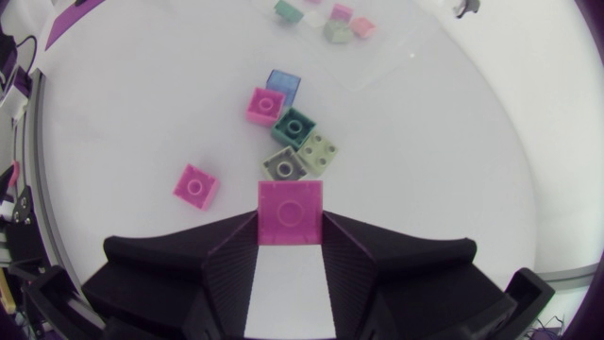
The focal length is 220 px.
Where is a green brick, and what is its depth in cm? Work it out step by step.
Position in the image: (293, 127)
Edge pixels: (282, 143), (303, 114)
Span in pixels = sqrt((303 - 282)^2 + (143 - 114)^2) = 36 px
True span ≈ 3.5 cm
Depth = focal length * true span / span in pixels = 220 * 3.5 / 36 = 21.4 cm
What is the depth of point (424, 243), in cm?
4.8
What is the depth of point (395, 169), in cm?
23.3
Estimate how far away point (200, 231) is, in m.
0.06
